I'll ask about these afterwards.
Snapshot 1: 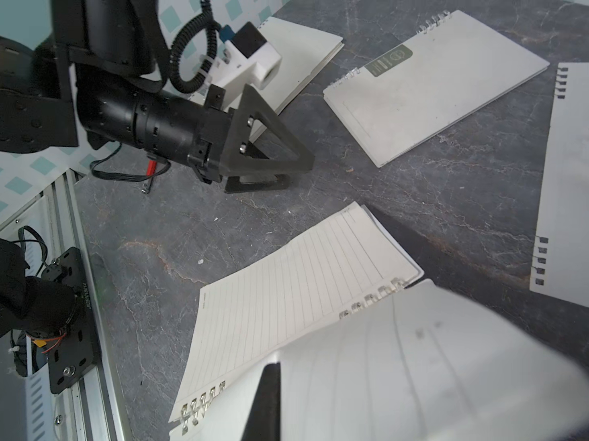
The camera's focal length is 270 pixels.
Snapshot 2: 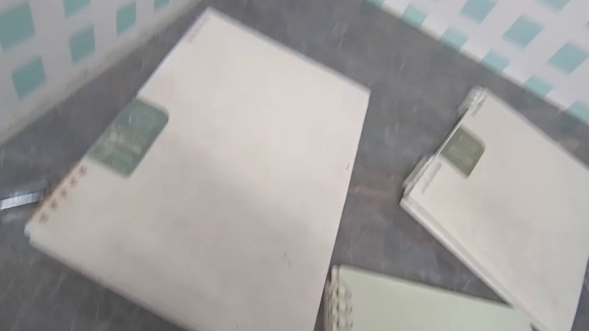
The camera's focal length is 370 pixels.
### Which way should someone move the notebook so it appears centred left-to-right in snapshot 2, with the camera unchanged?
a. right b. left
a.

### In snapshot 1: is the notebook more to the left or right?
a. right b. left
a.

